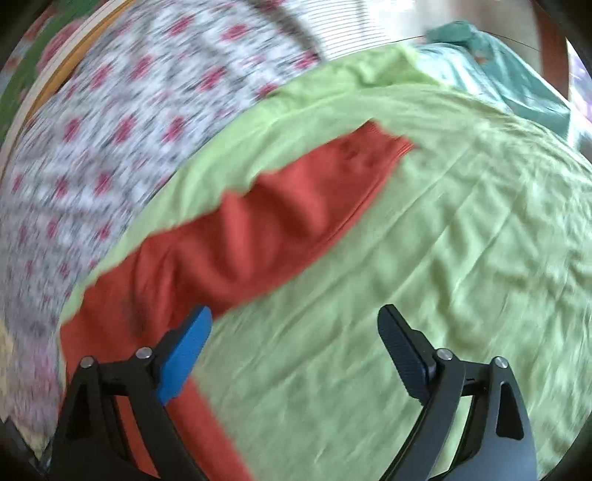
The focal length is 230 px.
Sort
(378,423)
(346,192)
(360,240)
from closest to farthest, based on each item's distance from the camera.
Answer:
1. (378,423)
2. (360,240)
3. (346,192)

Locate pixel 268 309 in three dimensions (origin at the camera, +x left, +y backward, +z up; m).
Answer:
(0.025, -0.218, -0.067)

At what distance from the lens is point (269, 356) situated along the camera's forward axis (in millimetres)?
193

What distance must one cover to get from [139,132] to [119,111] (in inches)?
2.42

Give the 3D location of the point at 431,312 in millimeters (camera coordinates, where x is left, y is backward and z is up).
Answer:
(-111, -153, -56)

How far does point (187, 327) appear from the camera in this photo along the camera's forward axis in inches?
3.46

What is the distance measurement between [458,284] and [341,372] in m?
0.12

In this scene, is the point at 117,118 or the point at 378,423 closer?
the point at 378,423

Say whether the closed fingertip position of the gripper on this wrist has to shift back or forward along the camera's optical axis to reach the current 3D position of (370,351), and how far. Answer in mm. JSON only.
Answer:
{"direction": "forward", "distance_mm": 27}

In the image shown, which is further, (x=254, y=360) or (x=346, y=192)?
(x=346, y=192)

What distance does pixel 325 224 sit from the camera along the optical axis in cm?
23.1

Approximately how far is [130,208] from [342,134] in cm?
40.0

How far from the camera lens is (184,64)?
0.870 feet

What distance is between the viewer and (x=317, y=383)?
0.16 m

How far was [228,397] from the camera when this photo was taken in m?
0.19

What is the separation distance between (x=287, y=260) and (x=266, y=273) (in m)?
0.03

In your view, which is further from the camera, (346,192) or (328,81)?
(328,81)

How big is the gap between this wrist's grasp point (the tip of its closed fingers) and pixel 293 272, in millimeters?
94

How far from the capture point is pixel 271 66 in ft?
1.05

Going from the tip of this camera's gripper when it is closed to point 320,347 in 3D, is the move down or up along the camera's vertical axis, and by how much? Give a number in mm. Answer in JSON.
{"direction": "down", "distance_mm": 53}

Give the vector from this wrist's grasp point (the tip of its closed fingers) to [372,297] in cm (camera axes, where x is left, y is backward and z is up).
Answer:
(-6.4, -4.9, -1.0)

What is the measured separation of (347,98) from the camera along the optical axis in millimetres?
336

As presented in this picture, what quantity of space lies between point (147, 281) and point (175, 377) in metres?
0.30

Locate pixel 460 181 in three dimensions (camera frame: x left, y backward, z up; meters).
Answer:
(-0.178, -0.191, 0.065)

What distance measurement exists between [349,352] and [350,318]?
29mm

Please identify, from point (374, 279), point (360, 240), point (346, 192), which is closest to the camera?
point (374, 279)

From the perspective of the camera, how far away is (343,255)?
21.0 cm
